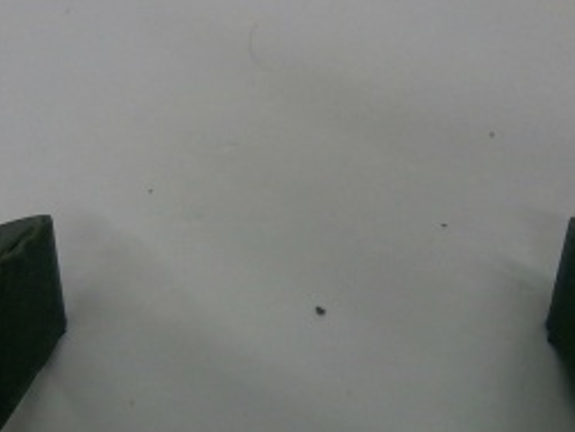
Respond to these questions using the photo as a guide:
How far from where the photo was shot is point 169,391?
104mm

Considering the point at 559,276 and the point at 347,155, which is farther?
the point at 347,155

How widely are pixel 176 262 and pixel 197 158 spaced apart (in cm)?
2.6

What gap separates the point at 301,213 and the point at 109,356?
0.053 meters

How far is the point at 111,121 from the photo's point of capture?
126 millimetres

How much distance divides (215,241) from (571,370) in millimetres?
81

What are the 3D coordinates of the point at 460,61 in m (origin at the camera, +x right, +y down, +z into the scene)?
(0.047, -0.042, 0.138)

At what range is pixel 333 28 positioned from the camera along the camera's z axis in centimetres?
14.1

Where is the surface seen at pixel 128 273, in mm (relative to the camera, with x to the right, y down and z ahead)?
(-37, 13, 113)

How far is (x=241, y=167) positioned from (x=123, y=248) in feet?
0.111

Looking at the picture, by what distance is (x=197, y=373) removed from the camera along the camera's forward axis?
0.347ft

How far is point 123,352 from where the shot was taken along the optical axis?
10.6cm

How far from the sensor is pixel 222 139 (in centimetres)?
12.5

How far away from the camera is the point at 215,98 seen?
0.129 m

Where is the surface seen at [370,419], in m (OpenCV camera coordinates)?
(0.017, 0.041, 0.105)

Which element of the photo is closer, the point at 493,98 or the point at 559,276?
the point at 559,276

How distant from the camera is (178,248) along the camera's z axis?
0.116 metres

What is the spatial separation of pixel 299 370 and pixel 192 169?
0.053 meters

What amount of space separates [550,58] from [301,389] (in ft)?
0.364

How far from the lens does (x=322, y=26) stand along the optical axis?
0.141m

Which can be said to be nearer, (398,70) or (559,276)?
(559,276)
